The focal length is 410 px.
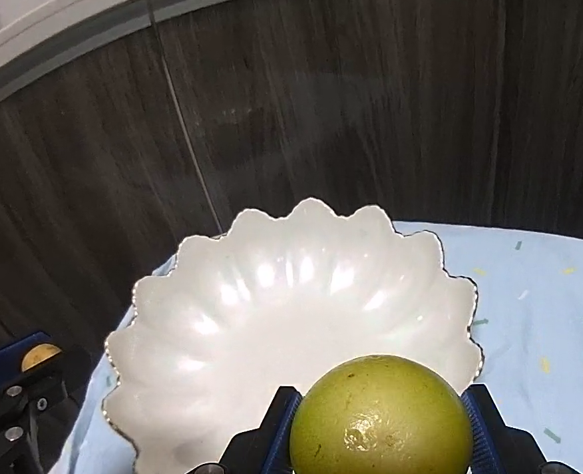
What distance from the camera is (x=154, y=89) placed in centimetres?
42.6

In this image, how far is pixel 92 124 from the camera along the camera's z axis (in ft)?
1.395

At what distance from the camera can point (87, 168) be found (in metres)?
0.451

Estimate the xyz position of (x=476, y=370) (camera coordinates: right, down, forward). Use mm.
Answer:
(107, 78, 215)

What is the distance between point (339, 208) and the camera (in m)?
0.583

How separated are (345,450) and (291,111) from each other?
1.489 ft

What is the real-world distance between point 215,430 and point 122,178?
32.1cm

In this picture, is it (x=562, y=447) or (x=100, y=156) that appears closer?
(x=562, y=447)

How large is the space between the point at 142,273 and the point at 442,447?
53.8 cm

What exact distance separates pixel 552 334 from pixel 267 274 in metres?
0.263

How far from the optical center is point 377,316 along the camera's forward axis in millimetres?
338

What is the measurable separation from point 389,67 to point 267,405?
16.24 inches

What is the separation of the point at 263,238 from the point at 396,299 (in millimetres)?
138

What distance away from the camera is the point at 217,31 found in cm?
40.9

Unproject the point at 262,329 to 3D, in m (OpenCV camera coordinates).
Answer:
(-0.027, 0.082, 0.362)

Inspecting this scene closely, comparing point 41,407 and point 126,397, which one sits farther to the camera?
point 126,397

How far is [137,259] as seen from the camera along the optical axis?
21.23 inches

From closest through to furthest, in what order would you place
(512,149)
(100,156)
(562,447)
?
(562,447)
(100,156)
(512,149)

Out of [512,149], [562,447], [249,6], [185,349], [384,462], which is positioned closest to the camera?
[384,462]

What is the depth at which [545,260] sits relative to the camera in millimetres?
347

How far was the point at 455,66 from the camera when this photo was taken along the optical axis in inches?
19.44

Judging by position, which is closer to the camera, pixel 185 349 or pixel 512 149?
pixel 185 349

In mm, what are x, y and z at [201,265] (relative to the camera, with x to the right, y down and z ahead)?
(-85, 25, 378)
